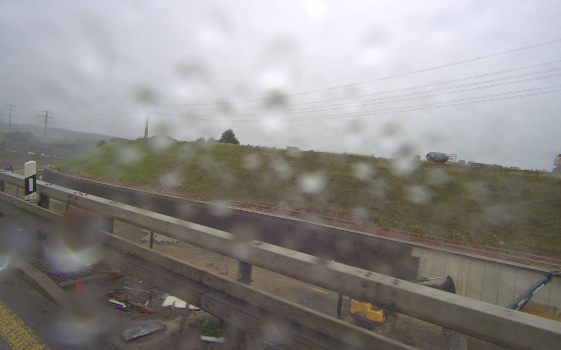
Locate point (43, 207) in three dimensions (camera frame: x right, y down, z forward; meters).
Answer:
(-3.53, 0.35, 4.27)

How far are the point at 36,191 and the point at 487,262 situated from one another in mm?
37264

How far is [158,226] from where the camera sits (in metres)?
54.6

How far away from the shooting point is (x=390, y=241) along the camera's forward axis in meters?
35.6

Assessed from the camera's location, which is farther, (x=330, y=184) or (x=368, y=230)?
(x=330, y=184)

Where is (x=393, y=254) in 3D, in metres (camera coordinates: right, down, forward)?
(13.59, 8.45, 35.21)

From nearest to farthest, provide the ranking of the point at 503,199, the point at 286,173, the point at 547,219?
the point at 547,219, the point at 503,199, the point at 286,173

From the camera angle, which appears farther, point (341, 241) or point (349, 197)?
point (349, 197)

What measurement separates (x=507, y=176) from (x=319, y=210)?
27.5 metres

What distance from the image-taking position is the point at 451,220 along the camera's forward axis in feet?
122

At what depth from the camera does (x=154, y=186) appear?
74.5m

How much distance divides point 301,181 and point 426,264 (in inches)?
1047

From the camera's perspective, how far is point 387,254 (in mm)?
35588

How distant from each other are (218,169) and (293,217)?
33.5 m

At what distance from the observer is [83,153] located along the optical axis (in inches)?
178

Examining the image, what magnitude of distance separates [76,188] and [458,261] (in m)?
36.4

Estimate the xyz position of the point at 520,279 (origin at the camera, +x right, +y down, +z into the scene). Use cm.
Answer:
(2382, 933, 2881)

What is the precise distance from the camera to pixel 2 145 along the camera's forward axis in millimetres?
3965

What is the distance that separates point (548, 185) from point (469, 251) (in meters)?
18.5

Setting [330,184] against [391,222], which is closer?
[391,222]

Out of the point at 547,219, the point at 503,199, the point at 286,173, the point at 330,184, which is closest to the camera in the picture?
the point at 547,219

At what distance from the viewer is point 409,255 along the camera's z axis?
34.2 m

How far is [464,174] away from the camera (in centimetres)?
4466
